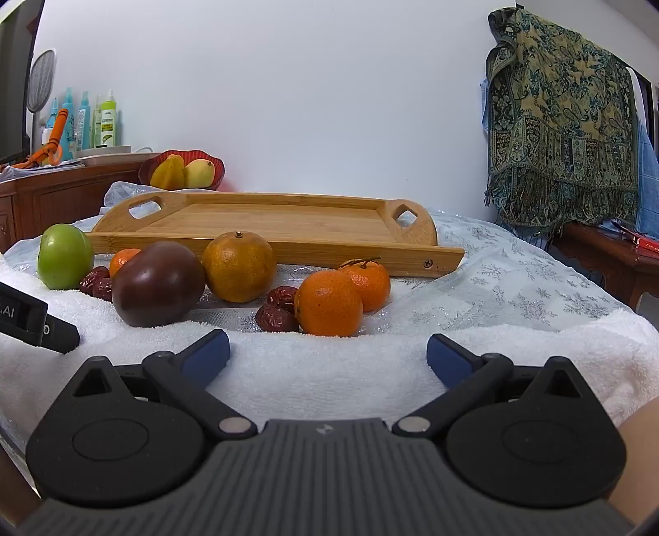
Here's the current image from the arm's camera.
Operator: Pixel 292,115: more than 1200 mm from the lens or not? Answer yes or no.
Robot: no
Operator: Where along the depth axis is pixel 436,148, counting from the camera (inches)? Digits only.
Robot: 28.6
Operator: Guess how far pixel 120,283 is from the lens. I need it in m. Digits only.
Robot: 0.149
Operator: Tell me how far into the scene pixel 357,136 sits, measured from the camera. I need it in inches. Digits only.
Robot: 29.0
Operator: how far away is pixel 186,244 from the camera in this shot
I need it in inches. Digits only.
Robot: 9.1
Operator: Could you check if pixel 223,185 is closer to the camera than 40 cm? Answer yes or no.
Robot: no
